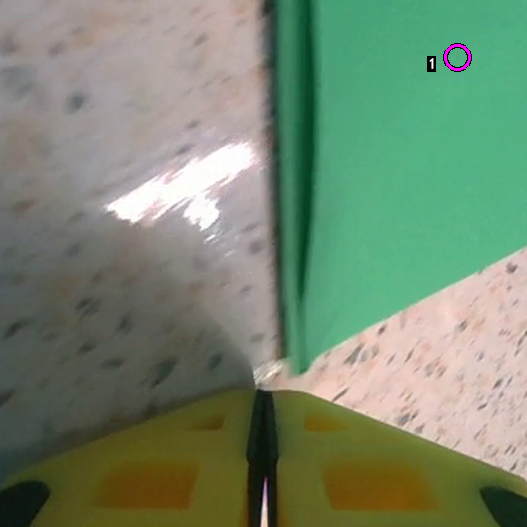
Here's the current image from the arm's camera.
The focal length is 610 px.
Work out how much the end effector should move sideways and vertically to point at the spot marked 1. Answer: 31 millimeters right and 48 millimeters up, roughly.
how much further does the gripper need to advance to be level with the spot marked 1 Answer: I'd say 30 millimeters.
